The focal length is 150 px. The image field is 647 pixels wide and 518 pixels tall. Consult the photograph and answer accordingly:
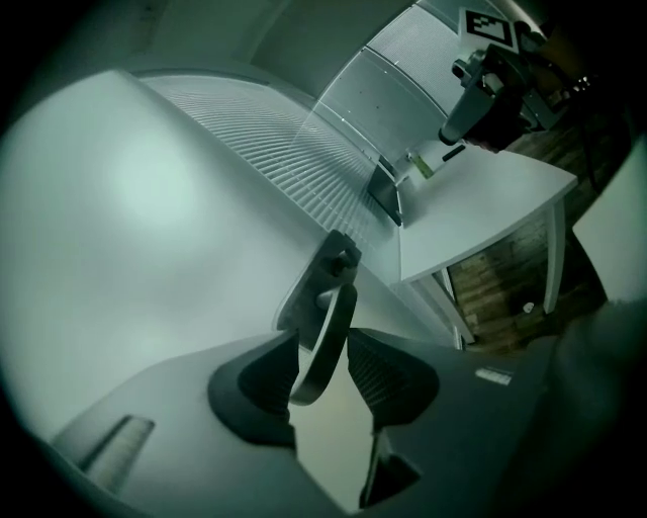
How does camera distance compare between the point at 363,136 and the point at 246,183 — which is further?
the point at 363,136

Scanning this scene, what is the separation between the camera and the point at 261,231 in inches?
10.43

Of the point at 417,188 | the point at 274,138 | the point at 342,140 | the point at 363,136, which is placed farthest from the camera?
the point at 363,136

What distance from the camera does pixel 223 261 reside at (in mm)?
203

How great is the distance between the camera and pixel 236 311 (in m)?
0.18

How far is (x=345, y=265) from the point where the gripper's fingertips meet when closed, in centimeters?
8.0

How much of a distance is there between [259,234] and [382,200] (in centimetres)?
56.5

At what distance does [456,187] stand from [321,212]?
589 millimetres

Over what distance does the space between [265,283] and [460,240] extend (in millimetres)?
504

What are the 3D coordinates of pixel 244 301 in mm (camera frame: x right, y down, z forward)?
(-112, 66, 196)

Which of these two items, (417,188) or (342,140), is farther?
(342,140)

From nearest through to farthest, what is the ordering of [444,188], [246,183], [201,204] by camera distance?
[201,204] < [246,183] < [444,188]

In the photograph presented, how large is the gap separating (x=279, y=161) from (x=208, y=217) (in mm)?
300

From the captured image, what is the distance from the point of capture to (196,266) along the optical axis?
6.92 inches

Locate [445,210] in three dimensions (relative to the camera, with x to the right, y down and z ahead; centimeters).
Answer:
(45.8, -16.8, 47.3)

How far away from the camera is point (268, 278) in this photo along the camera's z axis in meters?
0.23

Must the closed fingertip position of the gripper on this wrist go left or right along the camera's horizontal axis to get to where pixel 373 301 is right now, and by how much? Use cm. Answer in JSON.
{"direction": "right", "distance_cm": 11.5}

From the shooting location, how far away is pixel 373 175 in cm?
77.6

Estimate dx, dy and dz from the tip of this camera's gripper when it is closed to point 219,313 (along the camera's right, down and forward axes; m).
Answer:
(-0.144, 0.022, 0.060)

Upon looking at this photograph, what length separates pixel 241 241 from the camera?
0.23 meters

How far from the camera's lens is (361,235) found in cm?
47.2

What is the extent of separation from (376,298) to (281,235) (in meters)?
0.28

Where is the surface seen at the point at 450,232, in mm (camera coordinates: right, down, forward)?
(400, -74, 398)

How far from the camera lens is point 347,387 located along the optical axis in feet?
0.72

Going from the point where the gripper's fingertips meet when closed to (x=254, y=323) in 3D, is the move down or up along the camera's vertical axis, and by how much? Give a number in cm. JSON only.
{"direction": "down", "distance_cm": 4.1}

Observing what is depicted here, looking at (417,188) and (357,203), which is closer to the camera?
(357,203)

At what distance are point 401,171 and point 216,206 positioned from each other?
5.344ft
